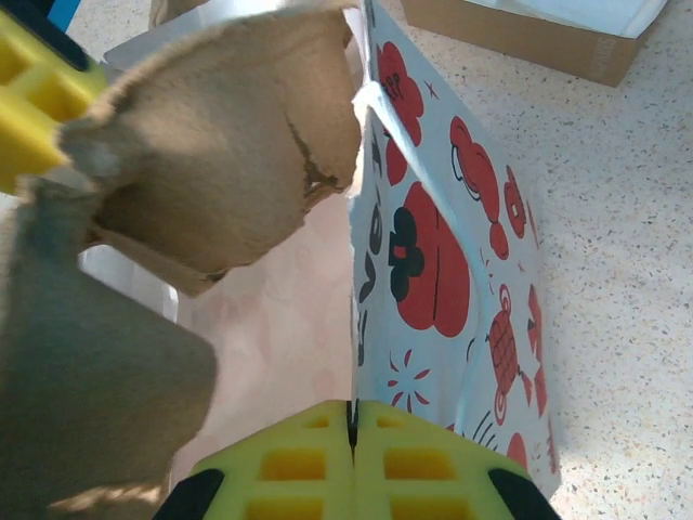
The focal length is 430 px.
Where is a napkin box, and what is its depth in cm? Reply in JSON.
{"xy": [596, 56], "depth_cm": 32.5}
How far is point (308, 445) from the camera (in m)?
0.07
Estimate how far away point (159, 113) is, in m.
0.09
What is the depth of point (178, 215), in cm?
9.9
